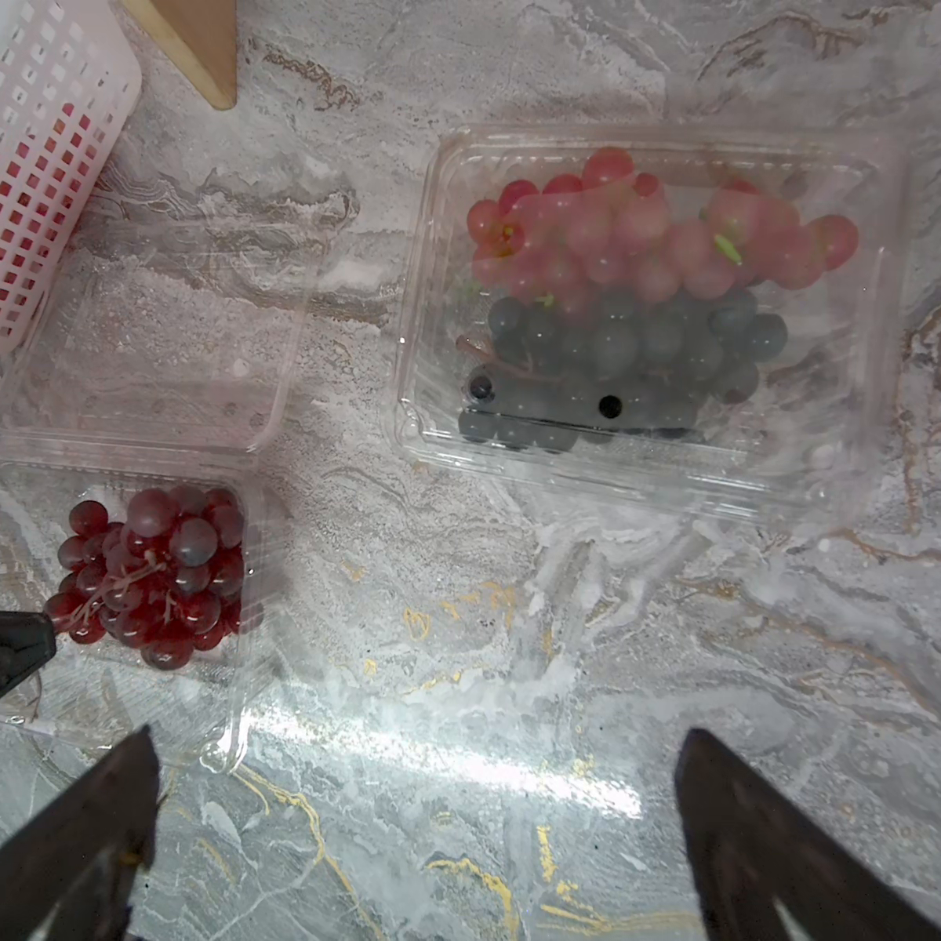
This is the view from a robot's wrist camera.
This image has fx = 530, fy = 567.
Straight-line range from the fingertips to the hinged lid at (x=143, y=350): 30 cm.
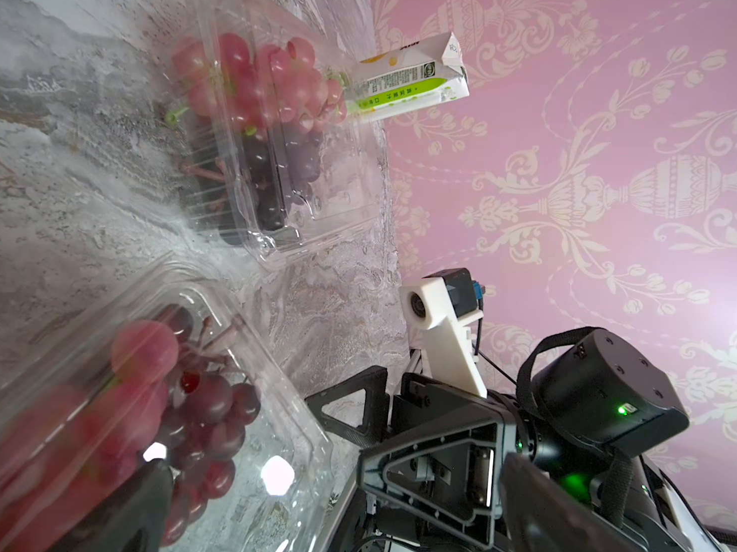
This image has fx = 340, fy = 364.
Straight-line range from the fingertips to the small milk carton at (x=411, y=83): 33 cm.
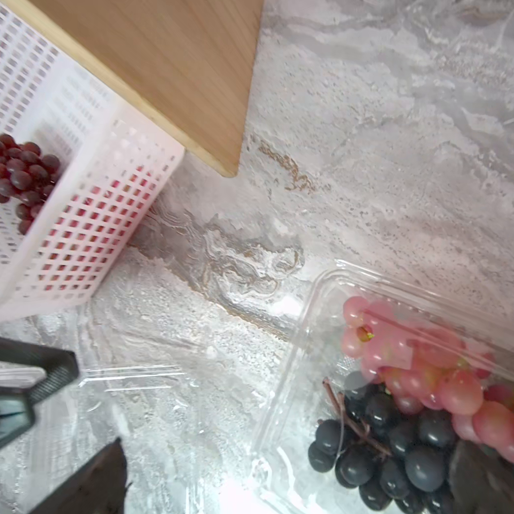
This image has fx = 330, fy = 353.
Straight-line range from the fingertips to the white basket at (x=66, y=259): 27 cm.
